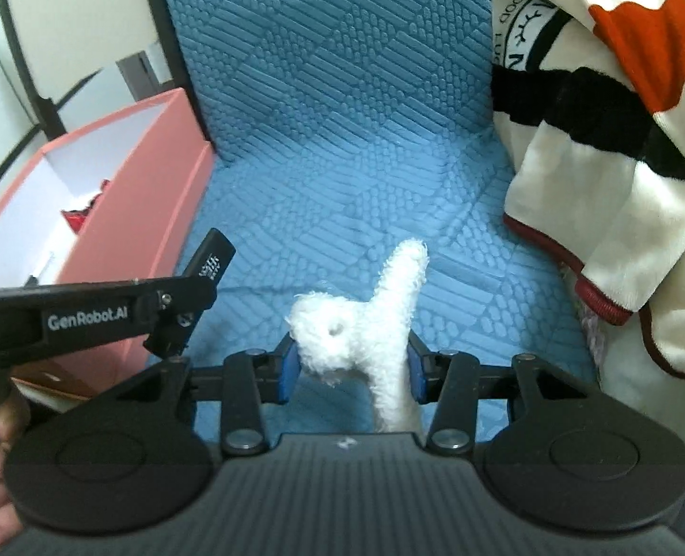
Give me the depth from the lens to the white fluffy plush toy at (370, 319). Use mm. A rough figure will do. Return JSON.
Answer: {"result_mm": 129}
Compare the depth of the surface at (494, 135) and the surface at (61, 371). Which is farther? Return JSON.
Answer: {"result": "surface at (494, 135)"}
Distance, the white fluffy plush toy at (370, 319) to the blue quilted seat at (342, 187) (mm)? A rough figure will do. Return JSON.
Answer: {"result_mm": 258}
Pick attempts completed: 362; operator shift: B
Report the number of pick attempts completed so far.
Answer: 362 pick attempts have been completed so far.
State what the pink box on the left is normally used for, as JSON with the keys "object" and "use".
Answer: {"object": "pink box", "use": "holding or storing items"}
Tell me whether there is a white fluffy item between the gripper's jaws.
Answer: Yes, there is.
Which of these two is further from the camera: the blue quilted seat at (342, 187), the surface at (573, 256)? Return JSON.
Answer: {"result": "blue quilted seat at (342, 187)"}
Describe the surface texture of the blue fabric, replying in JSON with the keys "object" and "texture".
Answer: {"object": "blue fabric", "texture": "quilted, with raised lines running in different directions"}
